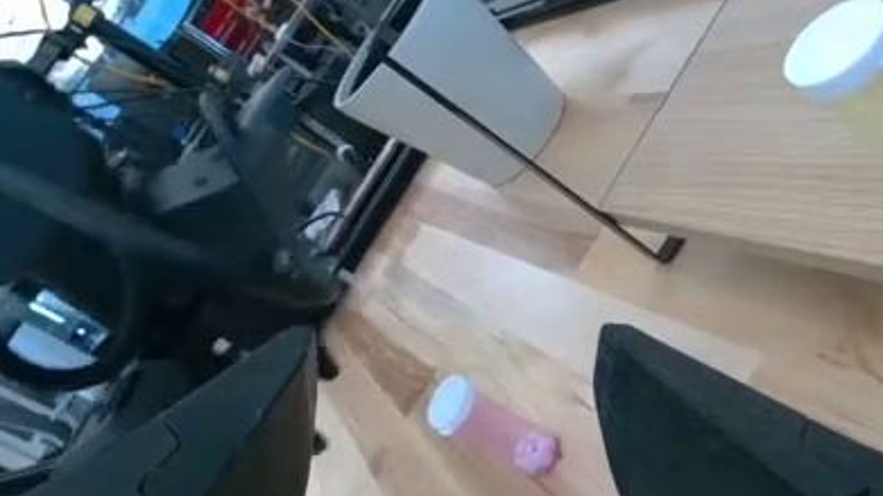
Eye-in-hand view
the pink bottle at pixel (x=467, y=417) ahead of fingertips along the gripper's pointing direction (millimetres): 188
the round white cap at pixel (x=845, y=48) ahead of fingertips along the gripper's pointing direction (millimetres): 90
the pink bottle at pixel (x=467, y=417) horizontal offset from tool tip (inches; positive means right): 0.9
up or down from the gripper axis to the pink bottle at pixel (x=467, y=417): down
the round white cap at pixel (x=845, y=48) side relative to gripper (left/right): right
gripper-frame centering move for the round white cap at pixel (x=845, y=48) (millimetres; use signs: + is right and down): (101, -36)
